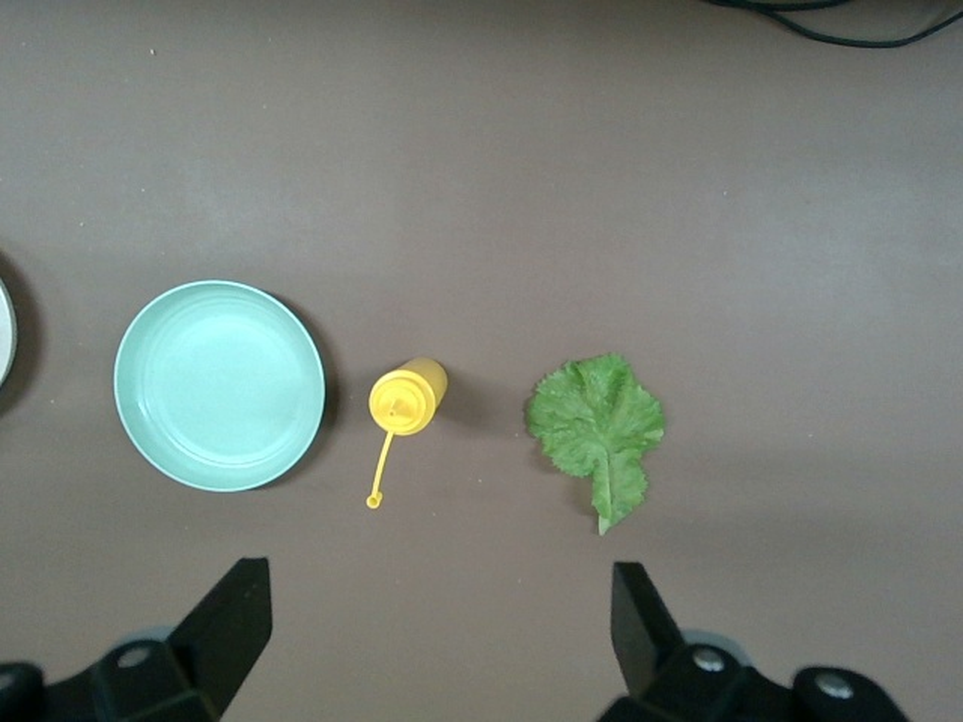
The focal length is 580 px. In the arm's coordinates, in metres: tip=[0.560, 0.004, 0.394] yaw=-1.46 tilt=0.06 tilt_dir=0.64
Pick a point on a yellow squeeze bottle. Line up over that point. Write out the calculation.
Yellow squeeze bottle: pixel (407, 397)
Where the gripper would land: (482, 398)
Offset right in the image ≈ -0.048 m
Offset up in the image ≈ 0.020 m
Image right, in the arm's axes = (cos(yaw), sin(yaw)) = (cos(-1.46), sin(-1.46)) = (0.111, -0.994)
Image up, in the arm's axes = (-sin(yaw), cos(yaw)) = (0.994, 0.111)
Move = offset right * image right + offset up * image up = -0.048 * (0.111, -0.994) + 0.020 * (0.994, 0.111) = (0.015, 0.050) m
New position = tip + move = (0.560, 0.004) + (0.015, 0.050) = (0.575, 0.054) m
Distance to move = sqrt(0.015^2 + 0.050^2) = 0.052 m
Lined up before moving (within 0.02 m)? 0.052 >= 0.02, so no
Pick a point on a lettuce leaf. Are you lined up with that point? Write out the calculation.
Lettuce leaf: pixel (593, 417)
Where the gripper would land: (482, 398)
Offset right in the image ≈ 0.105 m
Offset up in the image ≈ -0.019 m
Image right, in the arm's axes = (cos(yaw), sin(yaw)) = (cos(-1.46), sin(-1.46)) = (0.111, -0.994)
Image up, in the arm's axes = (-sin(yaw), cos(yaw)) = (0.994, 0.111)
Move = offset right * image right + offset up * image up = 0.105 * (0.111, -0.994) + (-0.019) * (0.994, 0.111) = (-0.007, -0.106) m
New position = tip + move = (0.560, 0.004) + (-0.007, -0.106) = (0.553, -0.102) m
Distance to move = sqrt((-0.007)^2 + (-0.106)^2) = 0.106 m
Lined up (within 0.02 m)? 0.106 >= 0.02, so no
